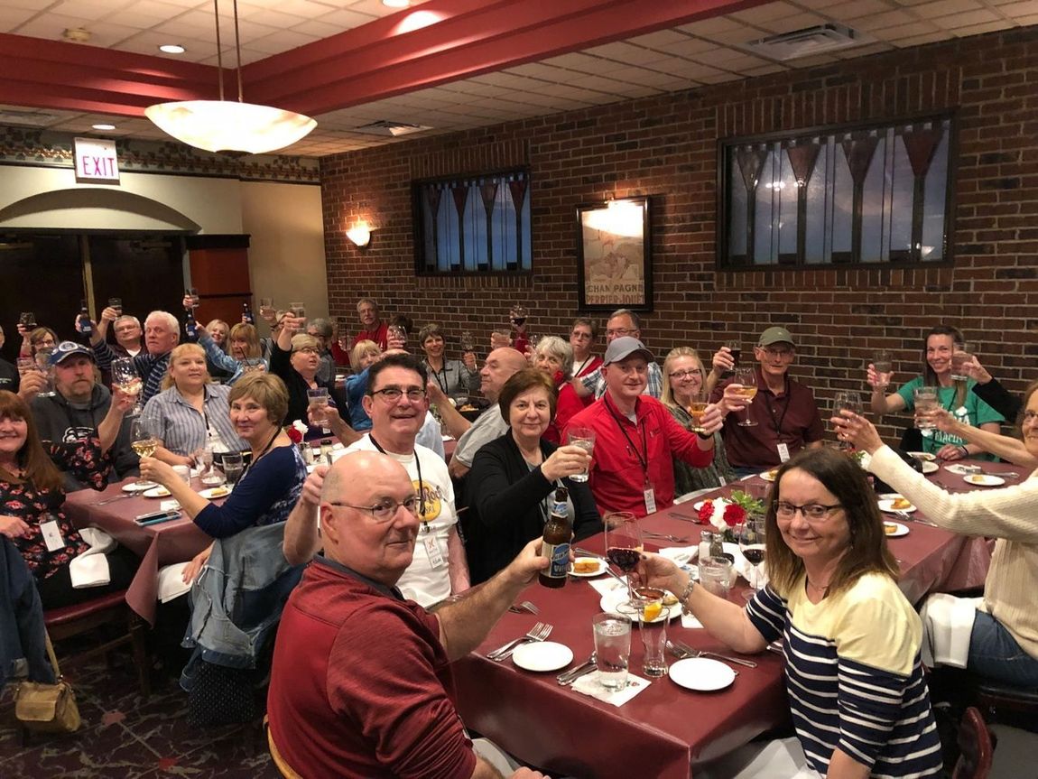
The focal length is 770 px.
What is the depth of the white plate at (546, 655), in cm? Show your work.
Edge pixels: (511, 657), (573, 657)
Actual size ≈ 15.7 cm
Size in the image = 573 - 511 = 62 px
Depth = focal length × actual size / size in the image = 770 × 15.7 / 62 = 195.0 cm
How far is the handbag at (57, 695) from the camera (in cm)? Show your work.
Edge pixels: (46, 641), (81, 723)
Actual size ≈ 34.4 cm
Size in the image = √((81 - 46)² + (723 - 641)²) = 89 px
Depth = focal length × actual size / size in the image = 770 × 34.4 / 89 = 297.6 cm
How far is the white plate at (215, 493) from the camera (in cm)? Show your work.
Edge pixels: (199, 495), (230, 489)
Actual size ≈ 14.6 cm
Size in the image = √((230 - 199)² + (495 - 489)²) = 32 px
Depth = focal length × actual size / size in the image = 770 × 14.6 / 32 = 351.3 cm
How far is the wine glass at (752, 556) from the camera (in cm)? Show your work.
Edge pixels: (751, 514), (753, 588)
Actual size ≈ 23.5 cm
Size in the image = √((753 - 751)² + (588 - 514)²) = 74 px
Depth = focal length × actual size / size in the image = 770 × 23.5 / 74 = 244.5 cm
